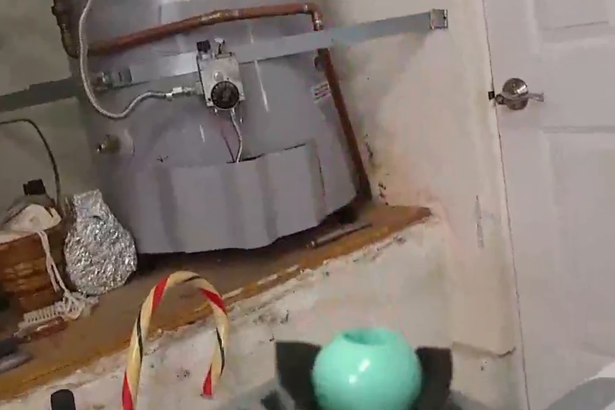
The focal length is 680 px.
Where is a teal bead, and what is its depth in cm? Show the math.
Pixel: (365, 375)
Endpoints: (313, 383), (421, 383)
Apparent span = 421 - 313 = 108 px
Actual span ≈ 1.8 cm
Depth = focal length * actual span / apparent span = 680 * 1.8 / 108 = 11.3 cm
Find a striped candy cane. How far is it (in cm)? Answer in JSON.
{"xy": [135, 351], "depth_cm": 98.5}
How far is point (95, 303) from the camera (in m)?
1.34
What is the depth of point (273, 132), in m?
1.42
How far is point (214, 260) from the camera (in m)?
1.49
